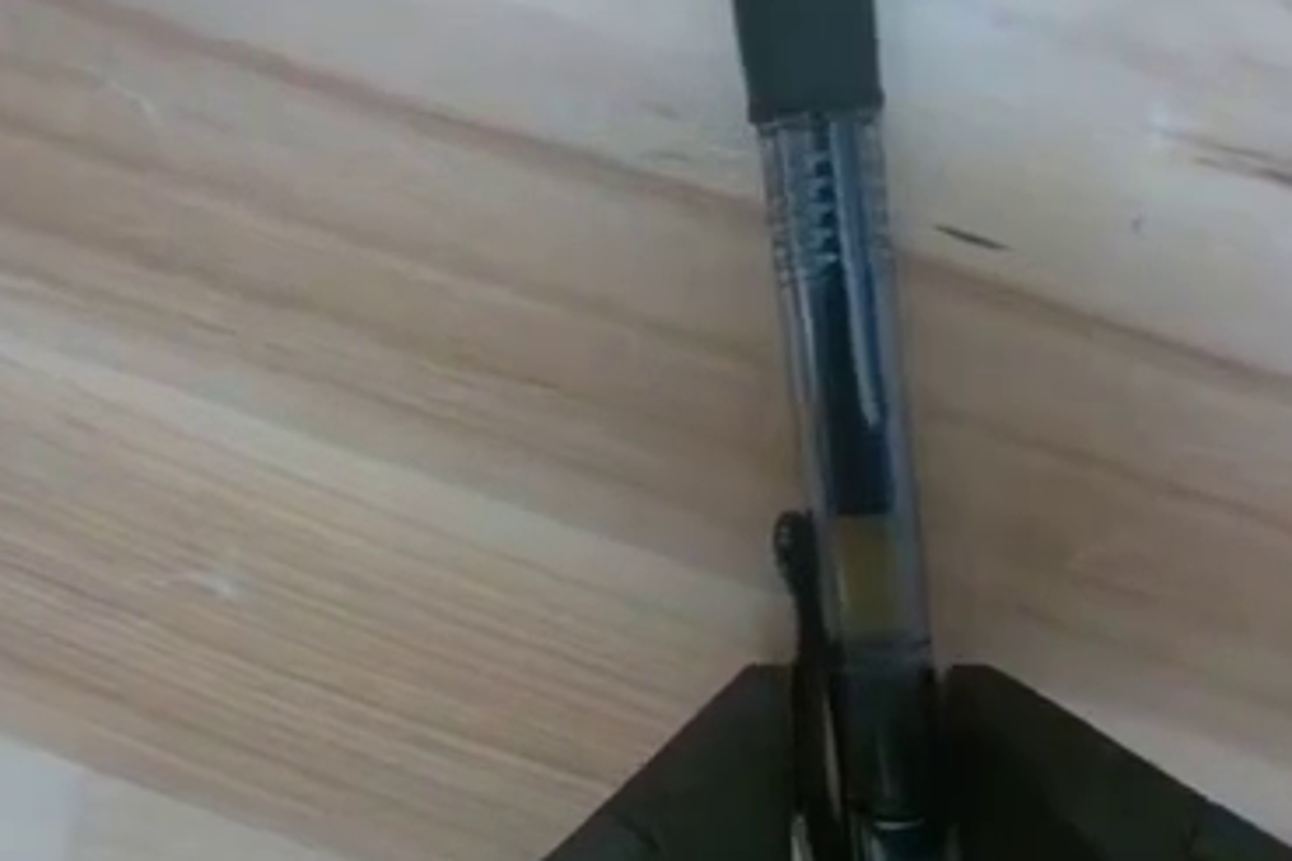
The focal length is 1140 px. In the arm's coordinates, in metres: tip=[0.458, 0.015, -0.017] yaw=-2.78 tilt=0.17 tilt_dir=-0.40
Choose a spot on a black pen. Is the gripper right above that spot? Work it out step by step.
Black pen: pixel (835, 502)
Going straight down, the gripper lands at: (870, 697)
Error right in the picture ≈ -0.003 m
Error up in the picture ≈ 0.024 m
Picture right, in the arm's axes = (cos(yaw), sin(yaw)) = (cos(-2.78), sin(-2.78)) = (-0.935, -0.354)
Picture up, in the arm's axes = (-sin(yaw), cos(yaw)) = (0.354, -0.935)
Move = error right * picture right + error up * picture up = -0.003 * (-0.935, -0.354) + 0.024 * (0.354, -0.935) = (0.011, -0.021) m
New position = tip + move = (0.458, 0.015) + (0.011, -0.021) = (0.469, -0.006) m
Distance to move = sqrt(0.011^2 + (-0.021)^2) = 0.024 m
Lined up (within 0.02 m)? 0.024 >= 0.02, so no
